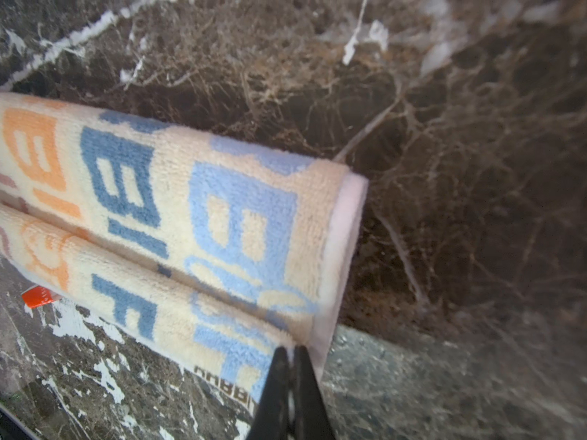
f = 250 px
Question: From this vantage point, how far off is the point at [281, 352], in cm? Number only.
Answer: 8.7

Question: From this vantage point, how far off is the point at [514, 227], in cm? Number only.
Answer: 7.7

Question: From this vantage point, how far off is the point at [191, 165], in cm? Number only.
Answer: 8.8

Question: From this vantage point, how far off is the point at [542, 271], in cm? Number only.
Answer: 7.7

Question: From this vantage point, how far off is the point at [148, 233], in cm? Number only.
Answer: 10.9

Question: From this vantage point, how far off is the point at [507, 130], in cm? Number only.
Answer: 7.3

